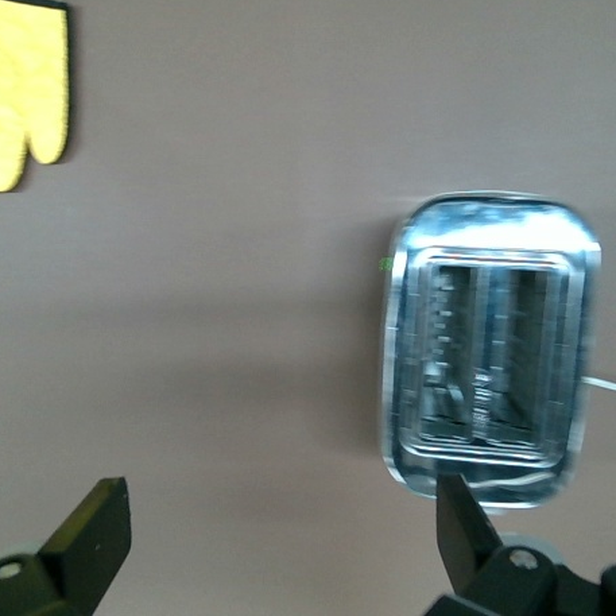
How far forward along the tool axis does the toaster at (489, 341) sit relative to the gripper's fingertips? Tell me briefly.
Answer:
About 10 inches along the axis.
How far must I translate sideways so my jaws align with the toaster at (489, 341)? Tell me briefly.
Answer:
Approximately 6 inches to the right.
